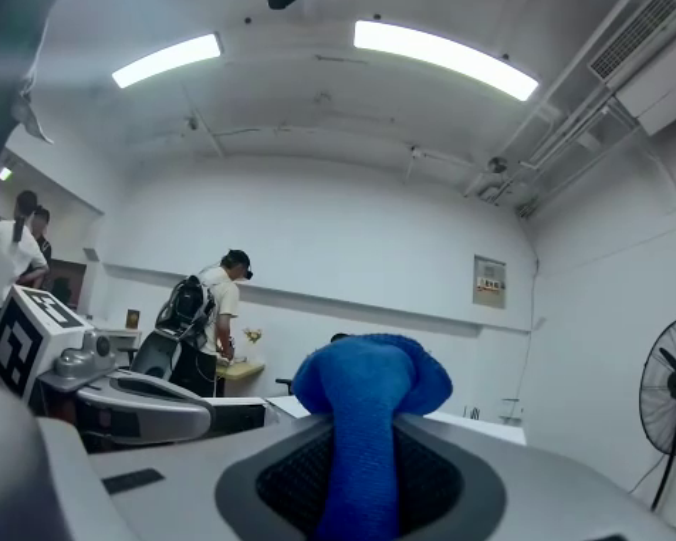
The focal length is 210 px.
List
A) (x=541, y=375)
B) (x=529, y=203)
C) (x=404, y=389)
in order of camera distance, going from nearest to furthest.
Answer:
1. (x=404, y=389)
2. (x=541, y=375)
3. (x=529, y=203)

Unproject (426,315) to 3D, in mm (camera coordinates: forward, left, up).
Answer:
(1934, -864, -430)

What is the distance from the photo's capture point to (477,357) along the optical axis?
5.834 feet

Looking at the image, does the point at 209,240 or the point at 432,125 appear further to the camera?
the point at 209,240

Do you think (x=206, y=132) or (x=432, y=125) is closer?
(x=432, y=125)

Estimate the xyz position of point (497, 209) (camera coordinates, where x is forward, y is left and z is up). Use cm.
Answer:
(221.5, -192.1, 82.6)

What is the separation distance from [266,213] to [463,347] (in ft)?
8.151

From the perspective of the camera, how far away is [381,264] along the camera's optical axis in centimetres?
205.1

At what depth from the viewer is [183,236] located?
2.263 meters

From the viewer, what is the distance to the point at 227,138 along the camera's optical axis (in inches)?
91.11

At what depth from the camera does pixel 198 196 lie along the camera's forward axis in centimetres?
240.2

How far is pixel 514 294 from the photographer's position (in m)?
1.904

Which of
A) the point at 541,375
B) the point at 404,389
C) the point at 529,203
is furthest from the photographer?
the point at 529,203

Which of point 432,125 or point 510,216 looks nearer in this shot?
point 432,125

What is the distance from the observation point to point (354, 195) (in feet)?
7.481

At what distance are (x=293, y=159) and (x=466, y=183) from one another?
202.6 cm

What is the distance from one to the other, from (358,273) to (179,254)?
200.5 centimetres

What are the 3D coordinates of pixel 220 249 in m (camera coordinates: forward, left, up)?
(2.186, 1.238, 0.250)

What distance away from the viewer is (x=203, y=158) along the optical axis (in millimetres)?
2585

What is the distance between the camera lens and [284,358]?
192.4 cm

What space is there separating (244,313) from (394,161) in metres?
2.245

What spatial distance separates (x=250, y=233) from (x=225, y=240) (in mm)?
296

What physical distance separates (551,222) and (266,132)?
334.1 cm
